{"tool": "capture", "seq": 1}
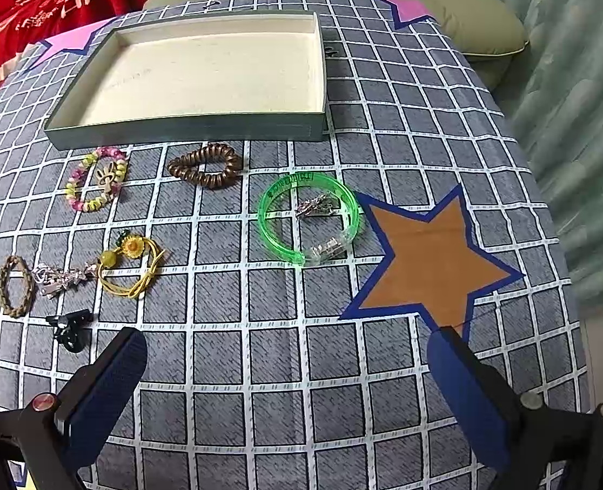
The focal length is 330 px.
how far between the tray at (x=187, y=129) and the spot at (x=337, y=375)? 239 mm.
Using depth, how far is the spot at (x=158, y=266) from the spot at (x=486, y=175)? 311 mm.
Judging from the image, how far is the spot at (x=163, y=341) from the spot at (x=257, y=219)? 116 mm.
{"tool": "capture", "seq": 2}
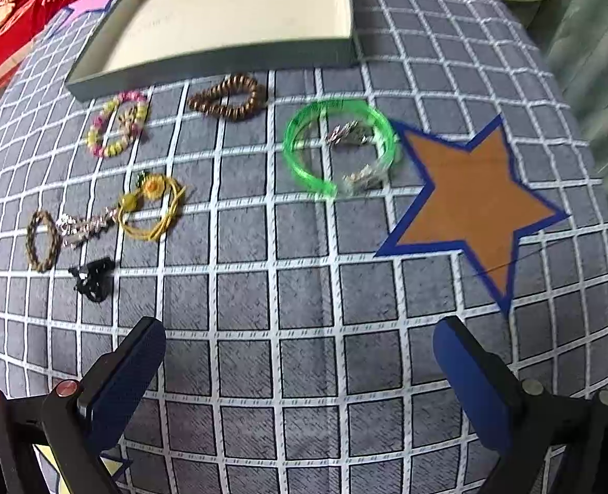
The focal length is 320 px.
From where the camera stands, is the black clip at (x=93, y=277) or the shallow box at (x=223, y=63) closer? The black clip.
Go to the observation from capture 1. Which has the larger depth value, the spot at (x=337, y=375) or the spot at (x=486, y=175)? The spot at (x=486, y=175).
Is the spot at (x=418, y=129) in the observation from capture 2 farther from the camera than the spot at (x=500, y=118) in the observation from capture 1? No.
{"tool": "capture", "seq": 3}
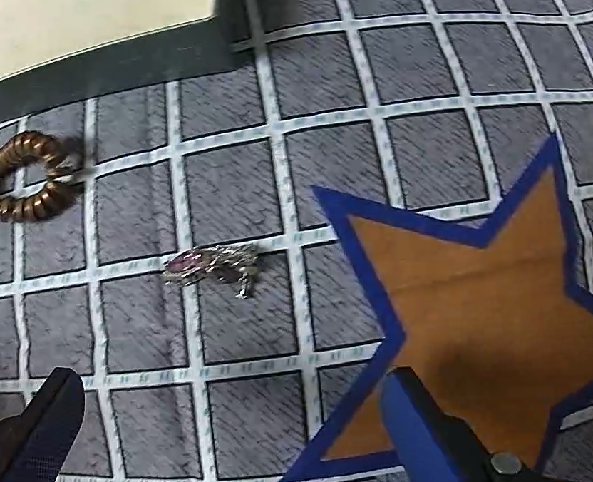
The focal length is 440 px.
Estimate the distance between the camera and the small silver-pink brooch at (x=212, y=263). 157 mm.
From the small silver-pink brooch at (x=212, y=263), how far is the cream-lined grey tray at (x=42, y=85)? 106 mm.
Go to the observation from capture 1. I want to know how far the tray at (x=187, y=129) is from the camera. 275 mm.
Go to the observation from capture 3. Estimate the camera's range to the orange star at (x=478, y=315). 148 mm.
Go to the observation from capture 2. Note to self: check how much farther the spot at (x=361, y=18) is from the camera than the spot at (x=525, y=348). 84 mm.
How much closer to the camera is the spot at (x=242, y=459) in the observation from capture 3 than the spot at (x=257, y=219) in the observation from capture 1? 113 mm.
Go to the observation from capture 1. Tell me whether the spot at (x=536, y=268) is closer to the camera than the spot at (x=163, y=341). No.
